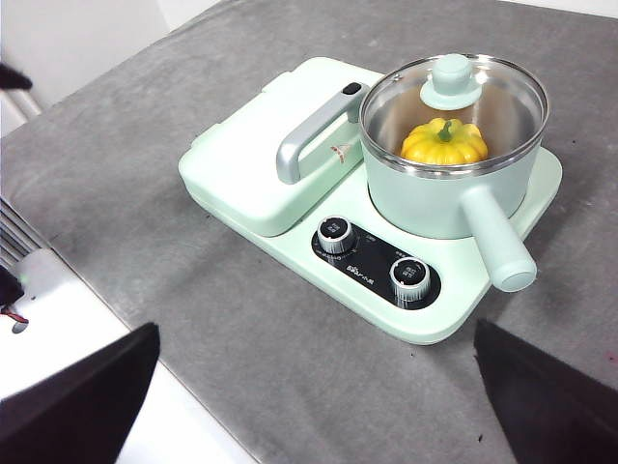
Work out how far pixel (295, 349) is from the camera's viewpoint. Reply in plain English. It's 16.6 inches away.
Of the pumpkin at (443, 141) and the lid at (454, 98), which one is farther from the camera? Reply in plain English. The pumpkin is the more distant one.
Is the separation between pixel (204, 82) and the camera under 19 inches? Write 1 for yes and 0 for no. 0
How far is it from the pumpkin at (443, 141) over to the lid at (454, 98)? Reply in plain English. It comes to 2.4 inches.
